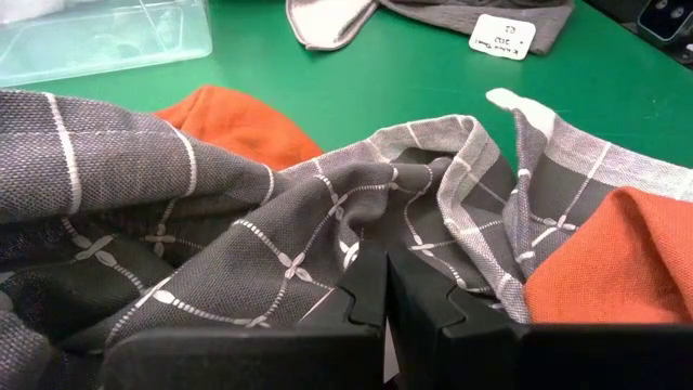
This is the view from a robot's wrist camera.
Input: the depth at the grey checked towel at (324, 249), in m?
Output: around 0.135 m
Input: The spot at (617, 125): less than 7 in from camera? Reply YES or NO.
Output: NO
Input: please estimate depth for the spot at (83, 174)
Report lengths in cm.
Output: around 9.3 cm
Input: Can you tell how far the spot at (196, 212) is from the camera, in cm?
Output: around 13.7 cm
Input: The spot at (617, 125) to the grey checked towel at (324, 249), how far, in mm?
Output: around 248 mm
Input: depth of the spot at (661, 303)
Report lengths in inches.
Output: around 4.2 in
